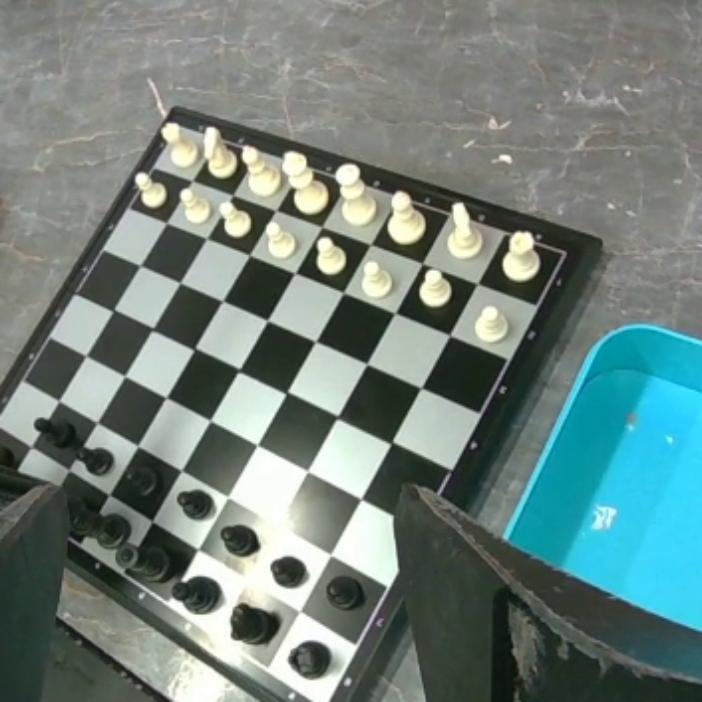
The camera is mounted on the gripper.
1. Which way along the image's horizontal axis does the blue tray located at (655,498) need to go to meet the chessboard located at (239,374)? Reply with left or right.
left
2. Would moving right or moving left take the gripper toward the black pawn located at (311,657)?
right
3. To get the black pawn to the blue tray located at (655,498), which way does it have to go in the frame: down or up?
up
